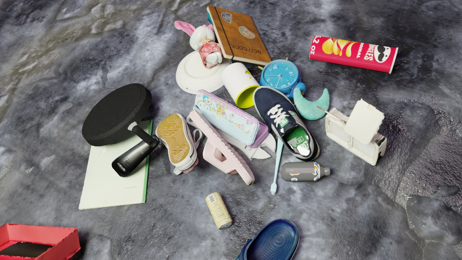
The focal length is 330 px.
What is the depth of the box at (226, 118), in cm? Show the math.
Edge pixels: (196, 93), (266, 136)
Actual size across the view ≈ 21.3 cm
Apparent size = √((266 − 196)² + (136 − 93)²) = 82 px
Depth = focal length × actual size ÷ apparent size = 330 × 21.3 ÷ 82 = 85.7 cm
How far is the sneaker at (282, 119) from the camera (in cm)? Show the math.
Edge pixels: (257, 87), (317, 158)
Actual size across the view ≈ 22.7 cm
Apparent size = √((317 − 257)² + (158 − 87)²) = 93 px
Depth = focal length × actual size ÷ apparent size = 330 × 22.7 ÷ 93 = 80.5 cm
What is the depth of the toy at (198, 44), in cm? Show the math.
Edge pixels: (177, 20), (212, 67)
Actual size across the view ≈ 17.4 cm
Apparent size = √((212 − 177)² + (67 − 20)²) = 59 px
Depth = focal length × actual size ÷ apparent size = 330 × 17.4 ÷ 59 = 97.3 cm
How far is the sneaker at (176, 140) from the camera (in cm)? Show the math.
Edge pixels: (168, 116), (193, 168)
Actual size across the view ≈ 15.1 cm
Apparent size = √((193 − 168)² + (168 − 116)²) = 58 px
Depth = focal length × actual size ÷ apparent size = 330 × 15.1 ÷ 58 = 85.9 cm
